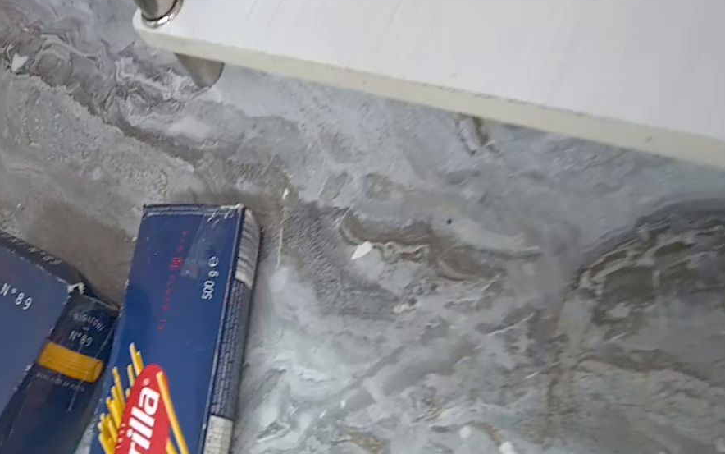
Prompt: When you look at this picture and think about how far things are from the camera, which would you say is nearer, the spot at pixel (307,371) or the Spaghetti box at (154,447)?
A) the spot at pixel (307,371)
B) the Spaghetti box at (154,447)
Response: B)

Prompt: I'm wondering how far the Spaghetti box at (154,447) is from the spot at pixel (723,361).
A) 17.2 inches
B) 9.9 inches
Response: B)

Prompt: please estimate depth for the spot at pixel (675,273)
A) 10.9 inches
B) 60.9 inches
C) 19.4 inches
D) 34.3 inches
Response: A)

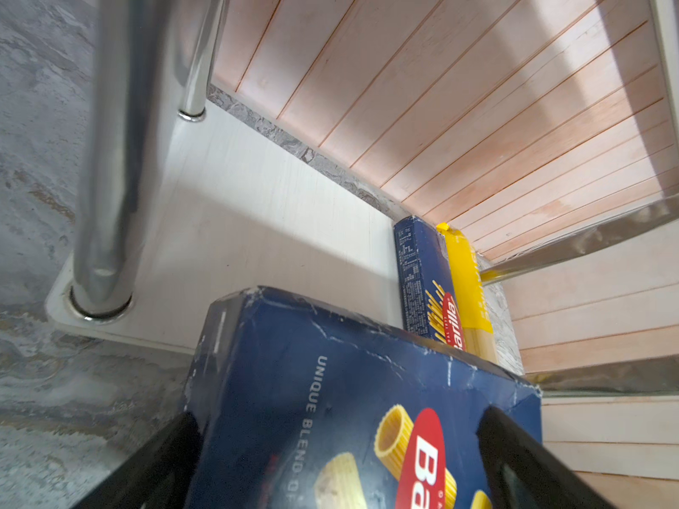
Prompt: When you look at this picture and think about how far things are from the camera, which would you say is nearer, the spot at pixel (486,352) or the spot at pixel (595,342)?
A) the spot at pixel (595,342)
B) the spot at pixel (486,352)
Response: B)

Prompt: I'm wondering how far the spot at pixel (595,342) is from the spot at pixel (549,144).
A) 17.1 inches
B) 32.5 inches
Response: A)

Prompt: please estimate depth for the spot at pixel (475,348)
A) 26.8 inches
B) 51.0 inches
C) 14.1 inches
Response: C)

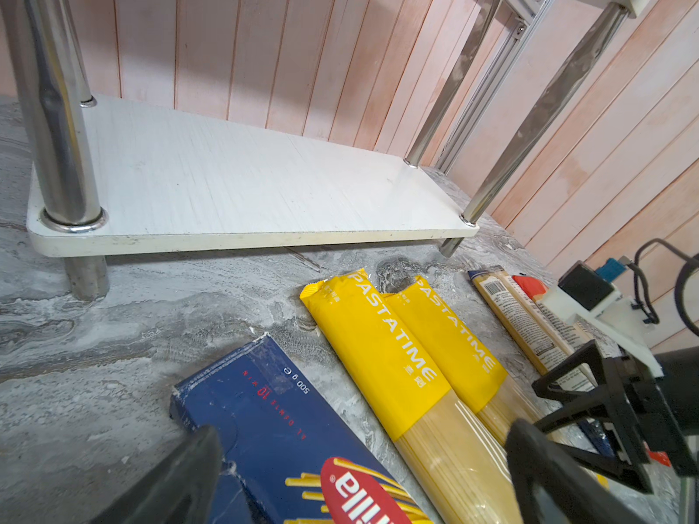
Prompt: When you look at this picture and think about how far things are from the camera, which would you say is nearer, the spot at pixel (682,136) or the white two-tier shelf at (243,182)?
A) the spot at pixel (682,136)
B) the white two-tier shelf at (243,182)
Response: B)

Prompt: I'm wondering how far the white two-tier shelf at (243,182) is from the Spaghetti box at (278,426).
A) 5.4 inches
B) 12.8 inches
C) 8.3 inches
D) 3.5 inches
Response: C)

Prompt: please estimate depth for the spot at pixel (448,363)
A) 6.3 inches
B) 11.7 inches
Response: B)

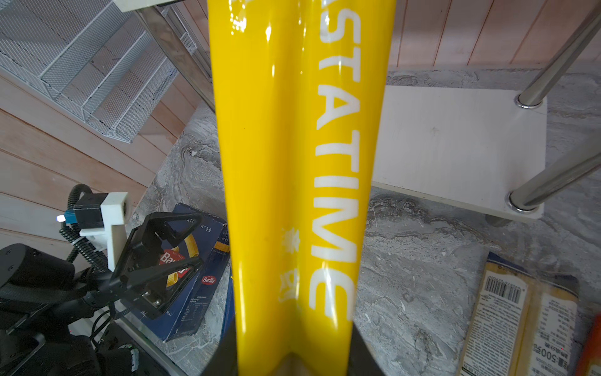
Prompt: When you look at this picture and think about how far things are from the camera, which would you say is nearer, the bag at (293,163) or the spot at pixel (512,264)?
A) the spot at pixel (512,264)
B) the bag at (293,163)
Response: B)

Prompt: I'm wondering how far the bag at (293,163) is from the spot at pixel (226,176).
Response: 0.8 inches

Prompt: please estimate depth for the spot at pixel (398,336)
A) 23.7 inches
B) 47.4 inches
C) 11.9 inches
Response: C)

